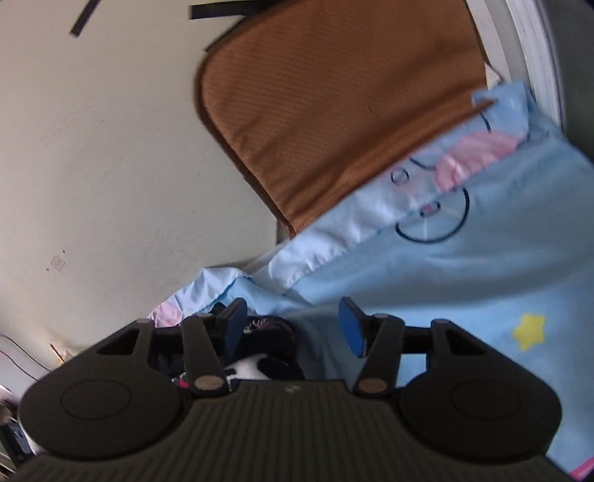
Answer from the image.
Question: If you measured straight from the point at (x=129, y=287) to the point at (x=207, y=284) with a ruler, what would you get? Measure in inches. A rough figure will do.
Answer: 7

Question: Estimate how far from the lens the point at (x=207, y=284) is. Measure in inches. A rough figure will do.
Answer: 16

Question: Hey, which is nearer the camera, the point at (x=331, y=224) or the point at (x=129, y=287)?
Answer: point at (x=331, y=224)

Question: I'm trying to tell which is farther from the camera, the point at (x=197, y=104) or the point at (x=197, y=280).
Answer: point at (x=197, y=280)

Question: Distance of the point at (x=197, y=104) relative to the point at (x=356, y=221)? Measure in inches. A rough figure will do.
Answer: 9

Question: Give an estimate of the distance between the point at (x=499, y=258) and the point at (x=331, y=224). Measure in inches. A rough figure will do.
Answer: 8

Question: depth from camera for the point at (x=499, y=258)
Measure in inches. A rough figure will do.
Answer: 7

